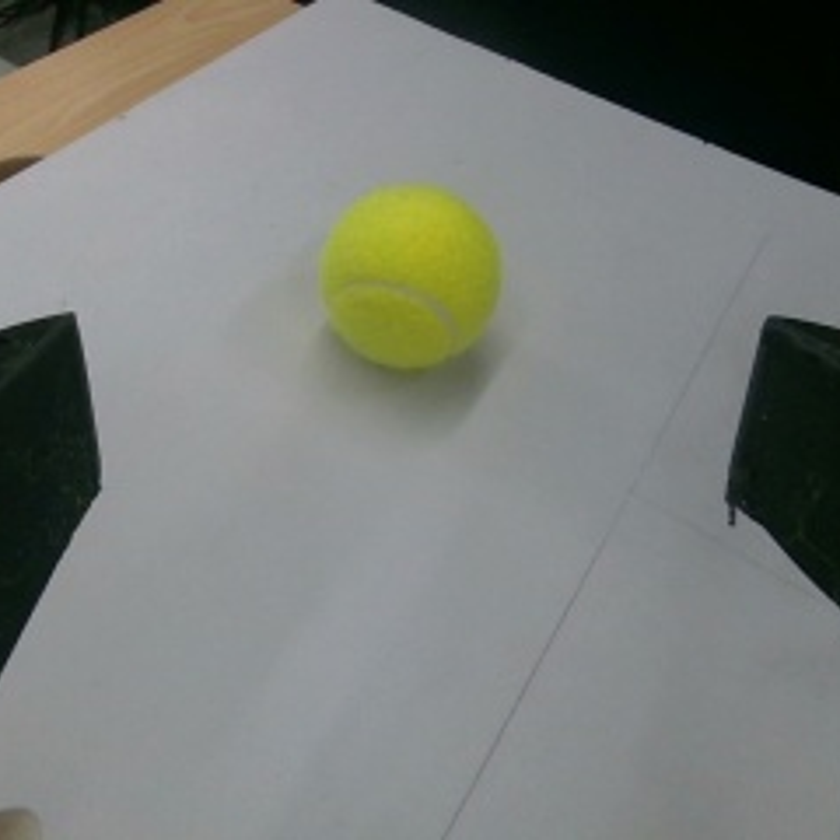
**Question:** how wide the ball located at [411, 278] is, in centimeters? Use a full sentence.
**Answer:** The real width of the ball located at [411, 278] is roughly 6.3 centimeters.

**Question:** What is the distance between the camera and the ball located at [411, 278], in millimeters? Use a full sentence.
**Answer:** Seen from the camera, the ball located at [411, 278] lies at a depth of 252 millimeters.

